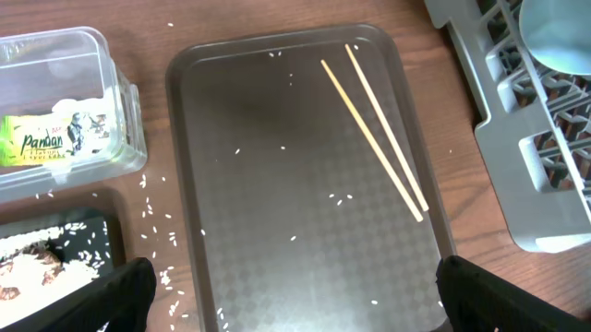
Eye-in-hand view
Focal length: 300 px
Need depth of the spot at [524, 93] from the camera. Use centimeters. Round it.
34 cm
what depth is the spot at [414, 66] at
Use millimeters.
416 mm
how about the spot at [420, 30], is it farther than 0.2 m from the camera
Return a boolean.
true
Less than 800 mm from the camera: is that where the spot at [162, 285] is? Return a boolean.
true
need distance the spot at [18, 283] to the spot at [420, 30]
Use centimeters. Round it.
57 cm
